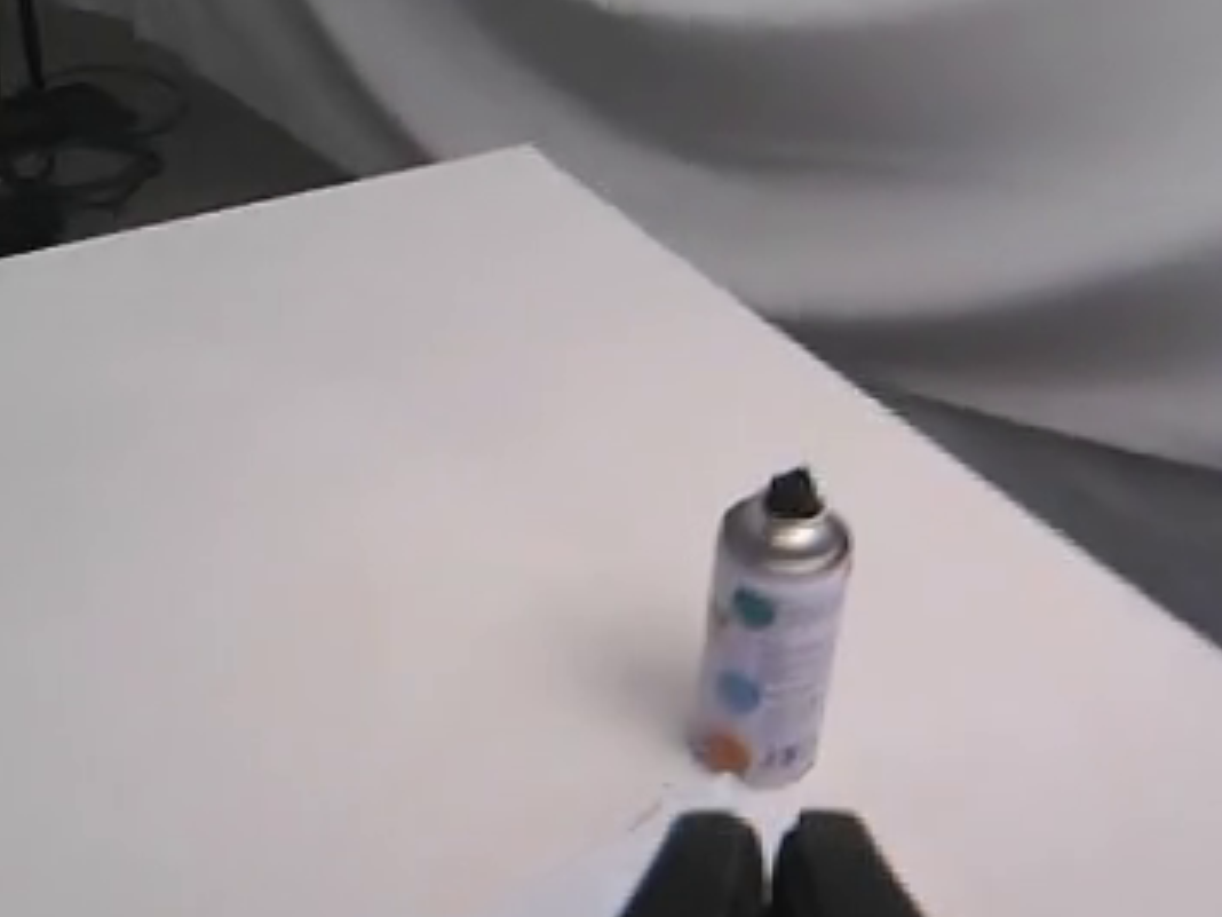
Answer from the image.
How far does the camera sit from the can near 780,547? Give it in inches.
roughly 27.5 in
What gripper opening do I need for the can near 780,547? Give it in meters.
roughly 0.055 m
